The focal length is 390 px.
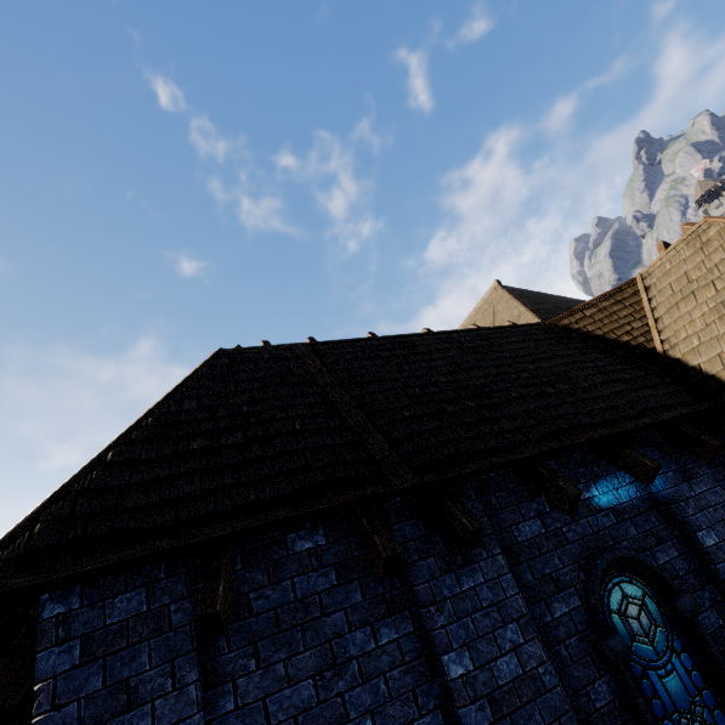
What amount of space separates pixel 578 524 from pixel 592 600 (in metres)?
0.83

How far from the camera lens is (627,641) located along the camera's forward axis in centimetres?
407

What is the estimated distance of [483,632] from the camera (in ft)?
11.4

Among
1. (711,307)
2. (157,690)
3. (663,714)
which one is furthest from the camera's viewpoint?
(711,307)

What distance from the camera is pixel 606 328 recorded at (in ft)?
27.1

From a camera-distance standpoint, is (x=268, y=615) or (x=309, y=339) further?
(x=309, y=339)

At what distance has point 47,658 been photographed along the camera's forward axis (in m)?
2.58

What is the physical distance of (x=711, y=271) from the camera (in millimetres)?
6964

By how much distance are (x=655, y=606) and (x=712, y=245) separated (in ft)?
20.8

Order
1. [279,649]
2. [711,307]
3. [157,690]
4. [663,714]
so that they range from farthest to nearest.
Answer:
[711,307]
[663,714]
[279,649]
[157,690]

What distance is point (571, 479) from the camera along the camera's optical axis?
502 centimetres

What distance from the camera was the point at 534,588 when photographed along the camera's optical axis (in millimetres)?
4070

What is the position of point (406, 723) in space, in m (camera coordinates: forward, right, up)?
(3.12, 0.36, -2.97)

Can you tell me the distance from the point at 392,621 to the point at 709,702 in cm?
351

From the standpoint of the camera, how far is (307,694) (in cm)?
304

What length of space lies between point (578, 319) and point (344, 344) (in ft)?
18.2

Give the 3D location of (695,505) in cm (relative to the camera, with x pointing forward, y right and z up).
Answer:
(509, 434, -188)

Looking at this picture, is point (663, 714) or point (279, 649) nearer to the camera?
point (279, 649)

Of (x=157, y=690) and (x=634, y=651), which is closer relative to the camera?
(x=157, y=690)

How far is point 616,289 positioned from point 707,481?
480 cm

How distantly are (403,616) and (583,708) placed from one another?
1884 millimetres

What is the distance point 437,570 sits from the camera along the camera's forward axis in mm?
3675

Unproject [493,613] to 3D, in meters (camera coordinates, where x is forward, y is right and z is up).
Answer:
(3.60, 1.23, -2.36)
